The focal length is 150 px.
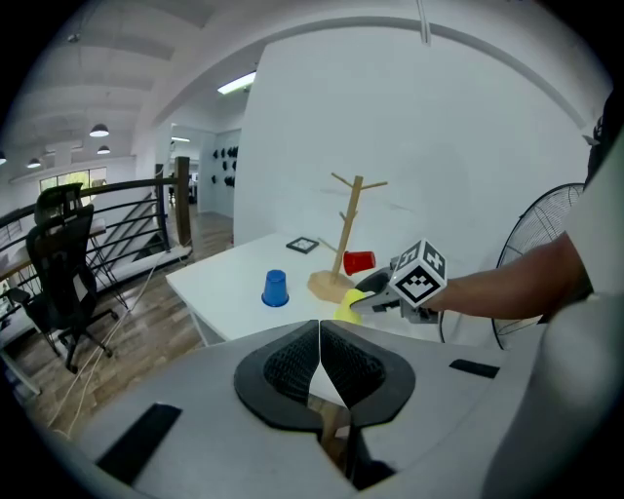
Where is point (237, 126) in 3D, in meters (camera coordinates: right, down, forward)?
(-1.951, -3.097, 2.817)

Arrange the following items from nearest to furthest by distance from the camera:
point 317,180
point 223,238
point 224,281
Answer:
point 224,281
point 317,180
point 223,238

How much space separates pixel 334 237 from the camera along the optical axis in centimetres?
74.1

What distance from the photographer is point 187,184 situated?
1344 mm

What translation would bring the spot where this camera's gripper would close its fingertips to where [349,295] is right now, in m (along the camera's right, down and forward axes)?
(0.073, 0.057, 0.221)

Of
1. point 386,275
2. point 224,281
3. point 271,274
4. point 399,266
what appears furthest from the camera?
point 224,281

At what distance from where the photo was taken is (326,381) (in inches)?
8.19

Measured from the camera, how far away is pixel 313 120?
0.594 meters

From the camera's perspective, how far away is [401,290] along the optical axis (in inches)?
8.38

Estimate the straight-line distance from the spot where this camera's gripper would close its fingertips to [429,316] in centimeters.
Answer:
26.8

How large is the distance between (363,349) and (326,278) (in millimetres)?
436

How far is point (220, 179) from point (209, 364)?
4.668m

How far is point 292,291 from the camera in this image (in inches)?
16.49

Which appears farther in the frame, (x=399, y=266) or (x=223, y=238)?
(x=223, y=238)

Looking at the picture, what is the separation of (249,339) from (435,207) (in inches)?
29.53

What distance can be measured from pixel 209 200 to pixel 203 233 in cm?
189.2

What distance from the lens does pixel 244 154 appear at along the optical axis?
796 mm

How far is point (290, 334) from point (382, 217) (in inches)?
26.01

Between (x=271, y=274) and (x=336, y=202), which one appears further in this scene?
(x=336, y=202)

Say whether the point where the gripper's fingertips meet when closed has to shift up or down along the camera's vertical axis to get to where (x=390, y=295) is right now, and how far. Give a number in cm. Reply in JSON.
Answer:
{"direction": "down", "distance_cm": 3.3}

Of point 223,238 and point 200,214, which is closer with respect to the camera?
point 223,238

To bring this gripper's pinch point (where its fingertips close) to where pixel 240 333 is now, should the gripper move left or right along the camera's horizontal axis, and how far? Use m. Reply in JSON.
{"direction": "left", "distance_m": 0.162}

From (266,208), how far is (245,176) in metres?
0.269

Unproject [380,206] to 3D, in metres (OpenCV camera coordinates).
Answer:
(0.294, -0.192, 0.613)

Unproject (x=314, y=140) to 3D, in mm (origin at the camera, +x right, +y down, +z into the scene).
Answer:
(-3, -531, 628)

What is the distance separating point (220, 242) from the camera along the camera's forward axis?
7.774 ft

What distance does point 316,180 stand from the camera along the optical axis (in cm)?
69.0
